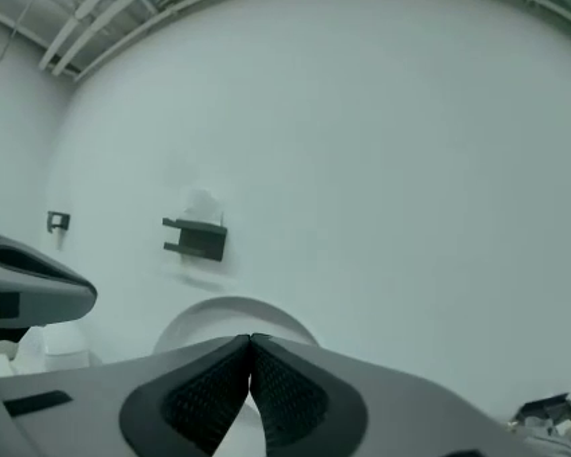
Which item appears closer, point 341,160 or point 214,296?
point 214,296

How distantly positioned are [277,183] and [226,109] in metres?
0.356

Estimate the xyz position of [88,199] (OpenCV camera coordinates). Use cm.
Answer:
(-104.8, -16.6, 77.4)

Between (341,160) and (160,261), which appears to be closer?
(341,160)

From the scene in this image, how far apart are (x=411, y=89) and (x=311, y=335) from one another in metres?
0.700

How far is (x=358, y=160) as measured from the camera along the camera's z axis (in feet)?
1.668

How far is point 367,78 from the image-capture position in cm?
53.5

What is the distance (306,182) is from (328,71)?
39.5cm

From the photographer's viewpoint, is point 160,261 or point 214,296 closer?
point 214,296

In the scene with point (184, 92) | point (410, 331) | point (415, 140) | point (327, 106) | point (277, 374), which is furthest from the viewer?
point (184, 92)

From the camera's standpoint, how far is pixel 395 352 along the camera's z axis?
0.420 metres

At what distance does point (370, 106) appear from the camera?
52.1 centimetres

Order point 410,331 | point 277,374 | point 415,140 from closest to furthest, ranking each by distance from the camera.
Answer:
point 277,374
point 410,331
point 415,140

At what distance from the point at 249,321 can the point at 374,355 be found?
331 mm

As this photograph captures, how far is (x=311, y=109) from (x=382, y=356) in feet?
2.258

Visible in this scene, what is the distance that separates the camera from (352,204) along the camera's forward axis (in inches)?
19.55

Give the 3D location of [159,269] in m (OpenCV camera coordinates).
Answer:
(-0.426, 0.141, 0.595)

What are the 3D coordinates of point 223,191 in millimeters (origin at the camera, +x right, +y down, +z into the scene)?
(-184, -112, 581)

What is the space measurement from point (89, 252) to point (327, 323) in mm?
1092

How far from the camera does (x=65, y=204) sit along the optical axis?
0.850 metres

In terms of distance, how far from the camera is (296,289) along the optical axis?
495 millimetres

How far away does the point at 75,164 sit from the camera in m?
0.880

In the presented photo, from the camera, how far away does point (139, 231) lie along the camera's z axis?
2.105 ft
